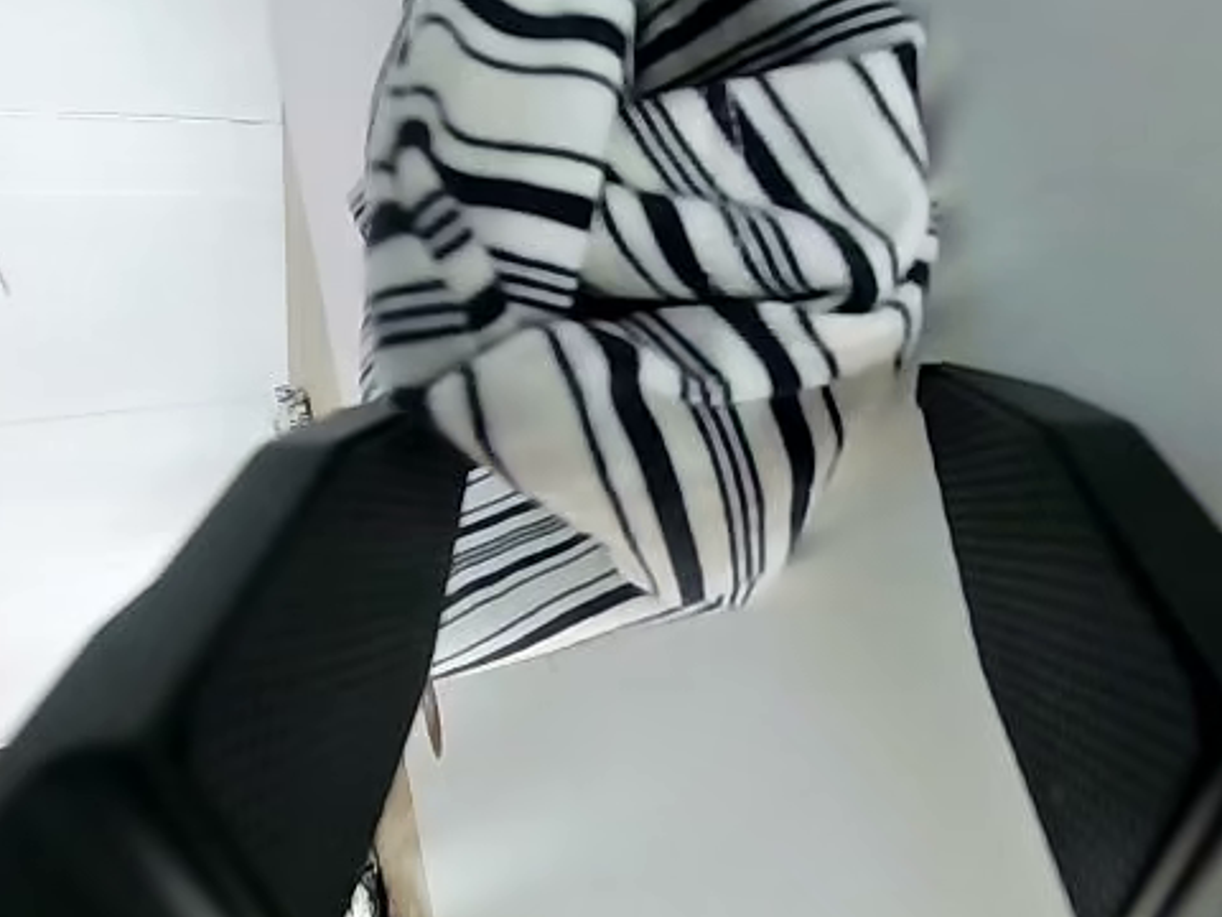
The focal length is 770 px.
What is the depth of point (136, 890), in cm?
5.1
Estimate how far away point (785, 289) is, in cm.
9.5
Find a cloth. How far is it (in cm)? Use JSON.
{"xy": [647, 215], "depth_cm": 9.7}
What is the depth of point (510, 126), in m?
0.092
